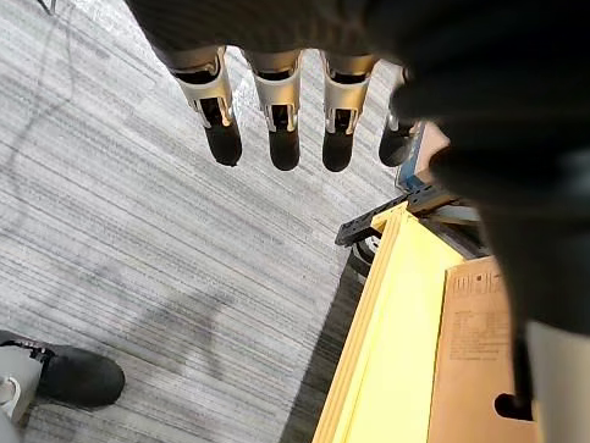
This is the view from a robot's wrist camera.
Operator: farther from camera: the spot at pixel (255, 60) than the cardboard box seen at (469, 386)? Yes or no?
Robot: no
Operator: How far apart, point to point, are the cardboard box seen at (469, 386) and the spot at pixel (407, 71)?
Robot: 544 mm
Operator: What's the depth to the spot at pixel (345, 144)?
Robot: 177 mm
